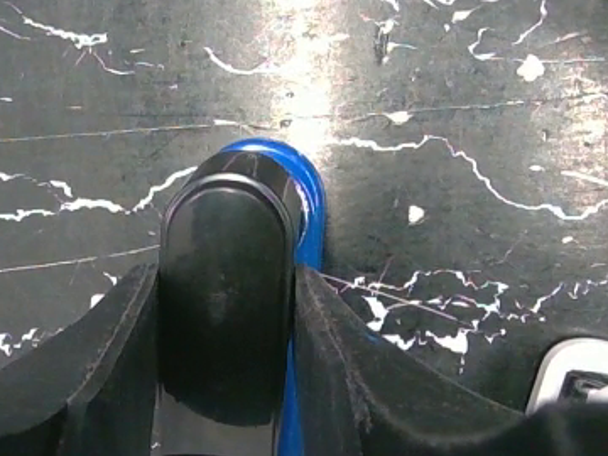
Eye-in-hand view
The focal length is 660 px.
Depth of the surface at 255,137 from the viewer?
186 mm
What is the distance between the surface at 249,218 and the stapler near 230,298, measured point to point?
16 mm
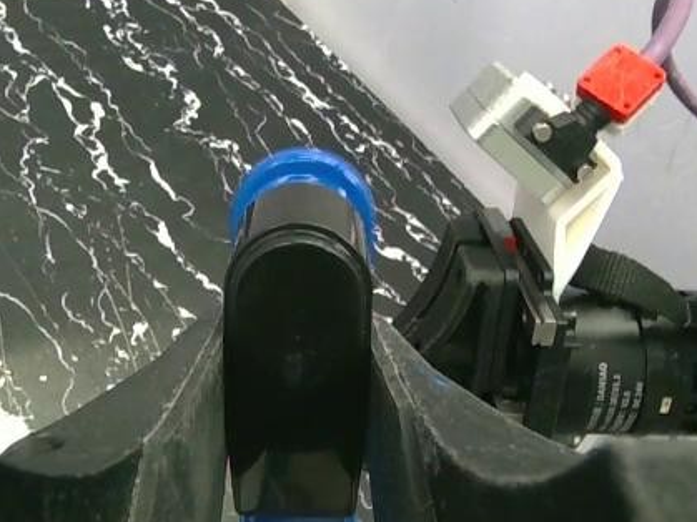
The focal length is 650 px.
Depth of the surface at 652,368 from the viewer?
235 mm
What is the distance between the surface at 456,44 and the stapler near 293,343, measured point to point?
745 mm
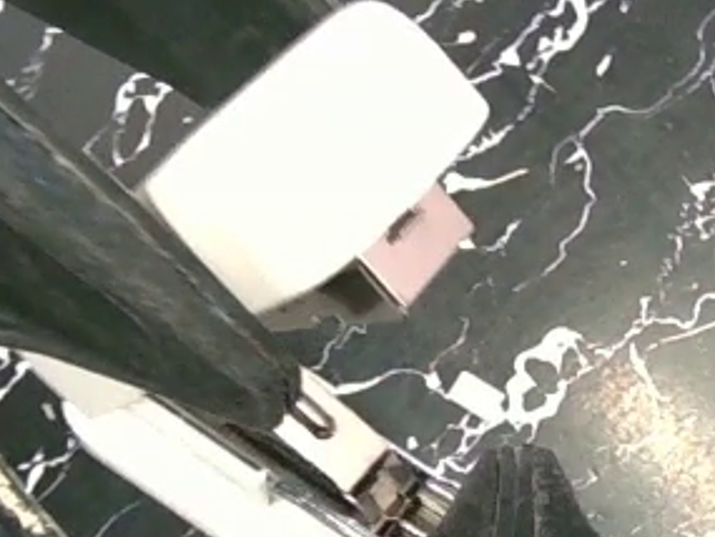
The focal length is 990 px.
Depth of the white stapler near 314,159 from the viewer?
89 mm
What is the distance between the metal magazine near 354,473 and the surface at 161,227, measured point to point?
70 mm
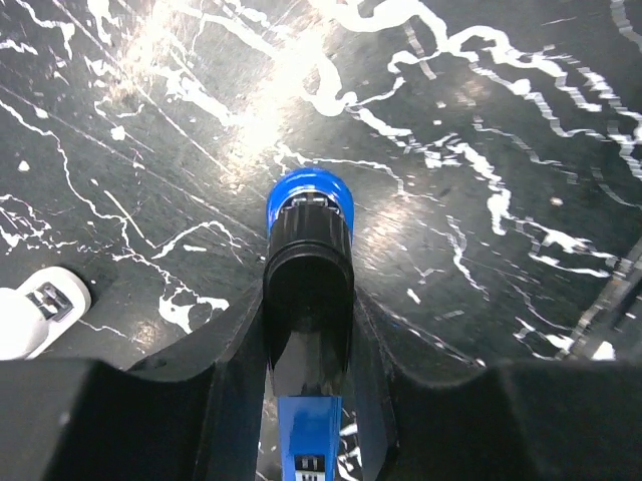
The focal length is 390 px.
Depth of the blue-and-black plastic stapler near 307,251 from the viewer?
112 mm
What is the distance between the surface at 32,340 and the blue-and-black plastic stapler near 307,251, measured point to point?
127 mm
